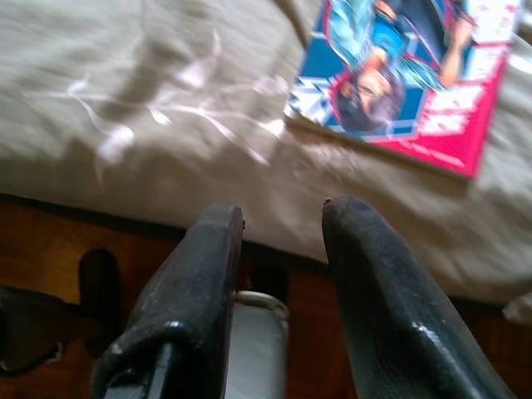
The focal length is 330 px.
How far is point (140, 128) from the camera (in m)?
0.248
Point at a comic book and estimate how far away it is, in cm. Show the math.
Pixel: (407, 75)
Edge pixels: (310, 34), (498, 90)
Apparent span = √((498 − 310)² + (90 − 34)²) = 196 px
Physical span ≈ 15.0 cm
Depth = focal length × physical span ÷ apparent span = 330 × 15.0 ÷ 196 = 25.3 cm
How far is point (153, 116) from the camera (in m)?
0.248
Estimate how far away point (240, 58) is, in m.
0.251
